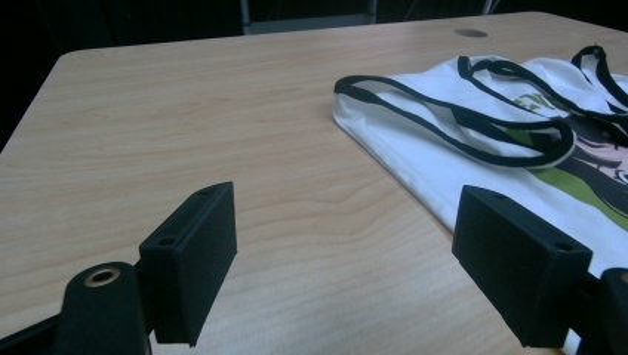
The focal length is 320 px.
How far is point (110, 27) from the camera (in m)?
1.154
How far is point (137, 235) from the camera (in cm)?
16.7
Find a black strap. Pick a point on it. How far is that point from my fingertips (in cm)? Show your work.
Where the fingertips would meet: pixel (343, 196), depth ≈ 11.2 cm
Black strap: pixel (554, 150), depth ≈ 19.6 cm
Ahead = object depth - fingertip depth = 19.6 - 11.2 = 8.4 cm
Right of the fingertips ≈ 13.8 cm
Down from the fingertips ≈ -2.3 cm
Total distance = sqrt(ahead^2 + right^2 + down^2) = sqrt(8.4^2 + 13.8^2 + (-2.3)^2) = 16.3 cm
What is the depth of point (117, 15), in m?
1.167
